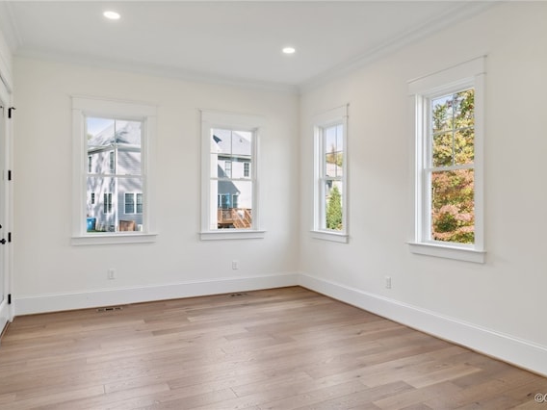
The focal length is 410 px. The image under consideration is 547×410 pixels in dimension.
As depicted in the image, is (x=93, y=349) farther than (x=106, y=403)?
Yes

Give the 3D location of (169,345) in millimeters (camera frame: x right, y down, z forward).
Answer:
(-892, 1219, 3615)

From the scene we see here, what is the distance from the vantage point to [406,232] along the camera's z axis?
13.7 feet

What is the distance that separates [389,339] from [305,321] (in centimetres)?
92

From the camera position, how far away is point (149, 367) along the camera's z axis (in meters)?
3.14

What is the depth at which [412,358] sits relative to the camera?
327 centimetres

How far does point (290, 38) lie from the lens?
4215mm

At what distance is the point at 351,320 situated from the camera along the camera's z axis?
4358mm

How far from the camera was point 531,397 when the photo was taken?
2.59 meters

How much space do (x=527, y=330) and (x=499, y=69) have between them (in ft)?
6.69

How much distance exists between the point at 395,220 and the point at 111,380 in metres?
2.98

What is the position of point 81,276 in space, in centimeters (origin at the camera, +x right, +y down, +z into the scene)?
(-223, 83, 489)

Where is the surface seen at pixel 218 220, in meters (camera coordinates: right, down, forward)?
(-0.76, 0.22, 5.74)

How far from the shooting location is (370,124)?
185 inches

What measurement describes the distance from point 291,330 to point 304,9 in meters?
2.95

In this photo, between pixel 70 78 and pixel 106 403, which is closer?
pixel 106 403

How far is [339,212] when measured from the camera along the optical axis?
5396mm

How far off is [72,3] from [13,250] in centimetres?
264

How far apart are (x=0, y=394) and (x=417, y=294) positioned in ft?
11.3

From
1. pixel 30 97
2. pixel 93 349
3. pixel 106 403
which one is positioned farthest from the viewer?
pixel 30 97

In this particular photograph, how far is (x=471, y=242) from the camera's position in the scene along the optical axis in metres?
3.62

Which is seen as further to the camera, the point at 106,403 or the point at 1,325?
the point at 1,325

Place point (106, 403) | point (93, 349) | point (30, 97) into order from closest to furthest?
point (106, 403), point (93, 349), point (30, 97)
